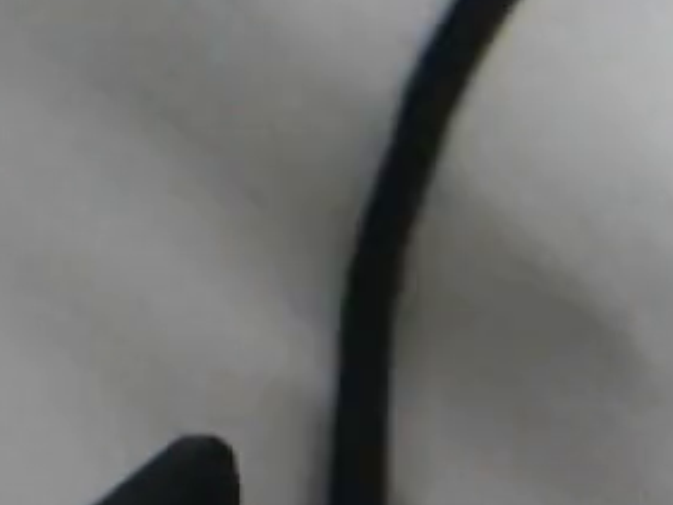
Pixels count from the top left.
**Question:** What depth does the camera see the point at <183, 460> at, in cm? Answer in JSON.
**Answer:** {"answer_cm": 11.0}

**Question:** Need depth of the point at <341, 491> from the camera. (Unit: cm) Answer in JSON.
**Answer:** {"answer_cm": 16.6}

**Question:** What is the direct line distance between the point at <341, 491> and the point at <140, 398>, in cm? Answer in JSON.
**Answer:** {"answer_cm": 3.1}

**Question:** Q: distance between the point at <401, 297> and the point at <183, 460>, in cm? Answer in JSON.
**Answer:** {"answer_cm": 5.8}

